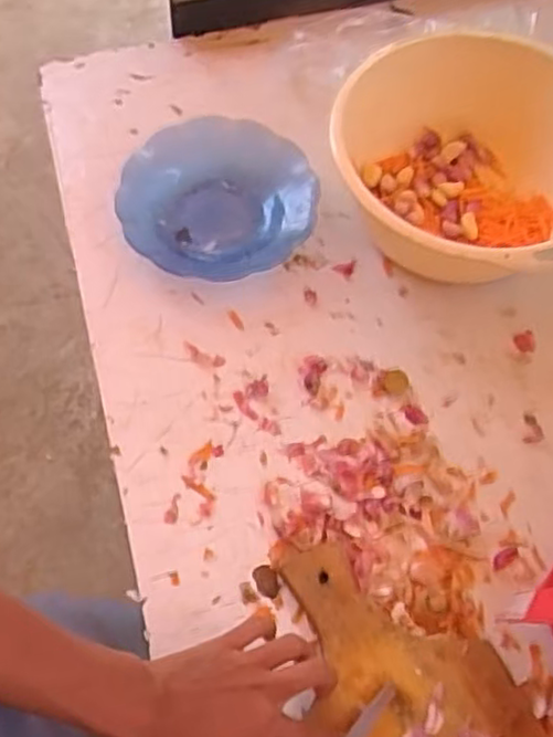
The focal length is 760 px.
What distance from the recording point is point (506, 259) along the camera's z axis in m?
0.633

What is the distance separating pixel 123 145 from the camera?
0.784 m

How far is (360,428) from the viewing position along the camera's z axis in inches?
25.19

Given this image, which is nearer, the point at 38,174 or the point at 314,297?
the point at 314,297

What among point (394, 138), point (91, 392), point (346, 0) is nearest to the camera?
point (394, 138)

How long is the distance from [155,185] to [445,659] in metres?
0.492

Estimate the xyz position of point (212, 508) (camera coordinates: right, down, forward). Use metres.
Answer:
(-0.051, 0.112, 0.600)

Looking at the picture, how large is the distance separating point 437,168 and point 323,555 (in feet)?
1.300

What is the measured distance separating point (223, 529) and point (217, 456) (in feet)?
0.201

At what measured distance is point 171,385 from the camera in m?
0.653

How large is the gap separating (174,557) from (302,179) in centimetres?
37.0

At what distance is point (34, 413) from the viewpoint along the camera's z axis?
146.3 centimetres

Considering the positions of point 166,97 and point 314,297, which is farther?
point 166,97

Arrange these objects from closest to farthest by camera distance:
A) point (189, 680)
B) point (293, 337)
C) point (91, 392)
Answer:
point (189, 680) → point (293, 337) → point (91, 392)

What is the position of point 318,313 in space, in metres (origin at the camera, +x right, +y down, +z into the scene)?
(0.036, -0.049, 0.695)

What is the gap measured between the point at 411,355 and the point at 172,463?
0.230 metres

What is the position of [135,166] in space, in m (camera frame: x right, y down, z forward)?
(-0.137, -0.193, 0.737)

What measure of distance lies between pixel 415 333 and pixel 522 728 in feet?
1.070

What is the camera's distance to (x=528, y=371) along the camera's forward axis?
68.3cm

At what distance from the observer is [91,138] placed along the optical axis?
78.6 cm

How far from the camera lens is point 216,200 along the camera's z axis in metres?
0.747

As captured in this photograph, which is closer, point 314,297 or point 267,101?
point 314,297

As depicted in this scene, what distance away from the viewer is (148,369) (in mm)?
659
